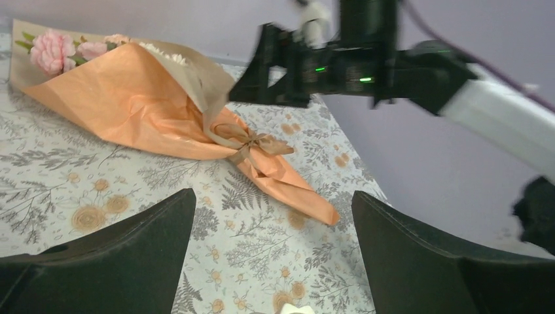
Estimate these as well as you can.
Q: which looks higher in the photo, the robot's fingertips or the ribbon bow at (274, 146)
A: The ribbon bow at (274, 146).
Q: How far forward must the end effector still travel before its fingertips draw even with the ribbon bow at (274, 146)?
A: 12.5 in.
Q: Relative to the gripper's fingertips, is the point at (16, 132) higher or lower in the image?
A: Higher.
